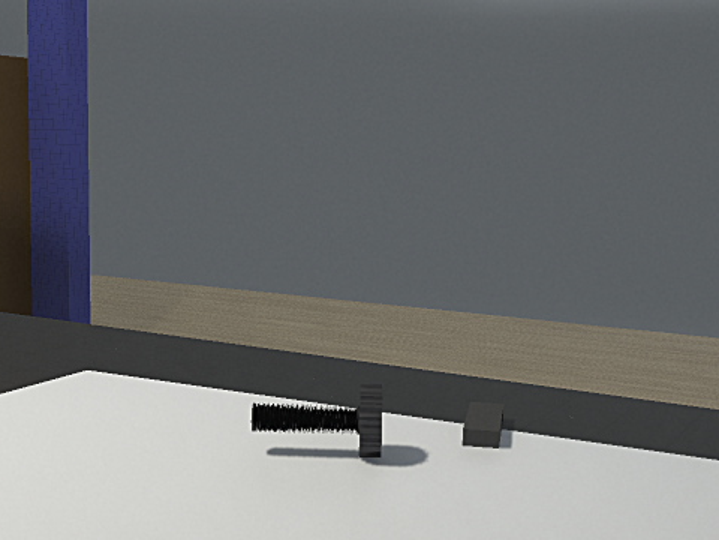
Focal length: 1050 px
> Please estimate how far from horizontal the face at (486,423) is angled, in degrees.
1
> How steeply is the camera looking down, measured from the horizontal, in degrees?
7
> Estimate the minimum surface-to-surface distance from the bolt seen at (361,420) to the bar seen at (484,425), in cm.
6
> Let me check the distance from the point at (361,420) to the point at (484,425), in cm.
11
